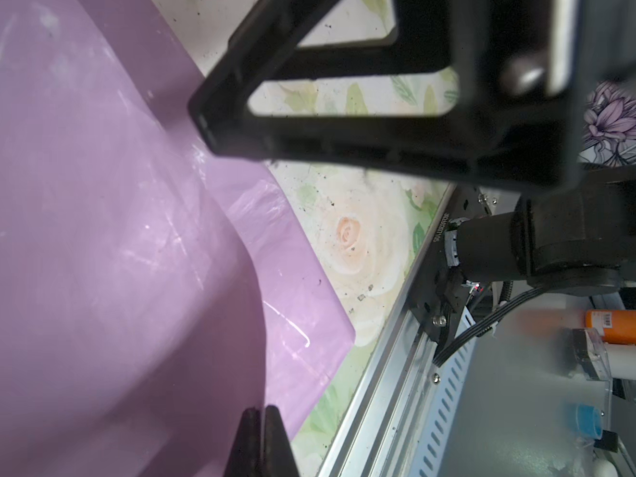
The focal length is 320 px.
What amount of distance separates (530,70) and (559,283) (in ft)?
0.954

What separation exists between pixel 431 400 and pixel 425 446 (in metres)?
0.038

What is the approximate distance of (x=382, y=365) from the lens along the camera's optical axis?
294 mm

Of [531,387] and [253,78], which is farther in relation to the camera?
[531,387]

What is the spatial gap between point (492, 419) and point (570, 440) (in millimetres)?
229

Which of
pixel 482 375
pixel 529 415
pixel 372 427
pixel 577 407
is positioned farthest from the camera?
pixel 577 407

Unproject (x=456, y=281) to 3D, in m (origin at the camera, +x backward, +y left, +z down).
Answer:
(-0.364, -0.138, 0.041)

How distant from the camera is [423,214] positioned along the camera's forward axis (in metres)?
0.369

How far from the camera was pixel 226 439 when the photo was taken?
0.100m

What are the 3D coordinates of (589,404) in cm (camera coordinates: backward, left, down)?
(-60.8, -42.8, 25.2)

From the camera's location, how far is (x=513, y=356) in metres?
0.454

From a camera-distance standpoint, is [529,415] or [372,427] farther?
[529,415]

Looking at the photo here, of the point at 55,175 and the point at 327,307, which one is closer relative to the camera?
the point at 55,175

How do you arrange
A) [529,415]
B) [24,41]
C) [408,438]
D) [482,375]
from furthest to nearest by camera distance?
[529,415] → [482,375] → [408,438] → [24,41]

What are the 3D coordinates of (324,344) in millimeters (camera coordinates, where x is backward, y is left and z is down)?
(-136, -1, 41)

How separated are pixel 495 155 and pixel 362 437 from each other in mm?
248

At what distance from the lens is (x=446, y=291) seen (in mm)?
350

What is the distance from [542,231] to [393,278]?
4.69 inches

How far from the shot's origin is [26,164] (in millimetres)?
65

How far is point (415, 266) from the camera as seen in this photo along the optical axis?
34.7cm

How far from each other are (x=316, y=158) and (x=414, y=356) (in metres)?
0.283

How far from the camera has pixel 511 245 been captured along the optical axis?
1.066 feet

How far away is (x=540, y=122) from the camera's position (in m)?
0.070
